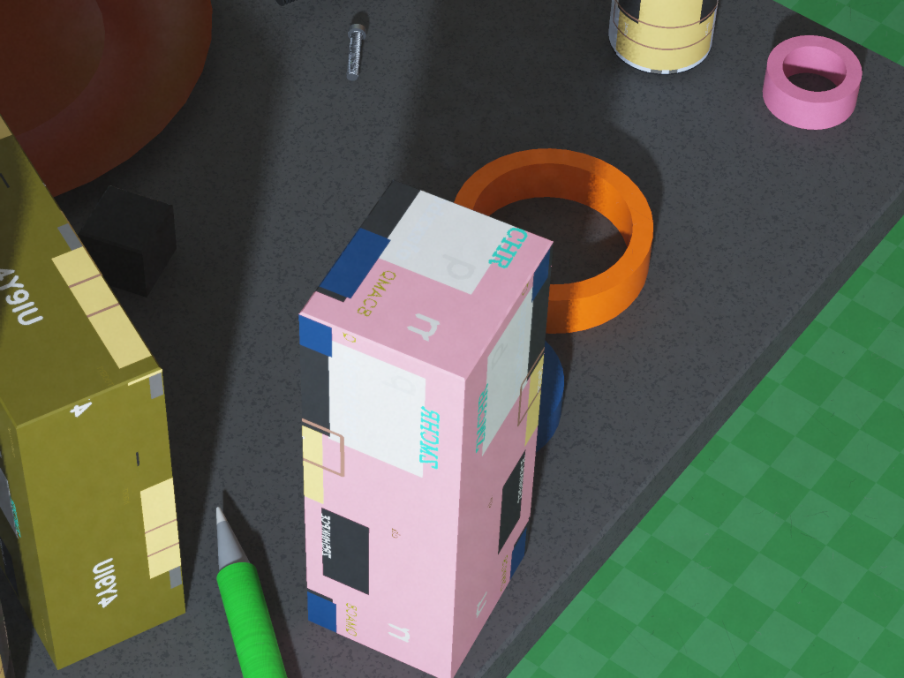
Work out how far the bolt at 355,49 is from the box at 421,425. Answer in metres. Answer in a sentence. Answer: I get 0.40 meters.
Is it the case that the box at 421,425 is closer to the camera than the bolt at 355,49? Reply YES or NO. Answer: YES
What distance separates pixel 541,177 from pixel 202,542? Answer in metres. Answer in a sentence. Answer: I'd say 0.26 meters.
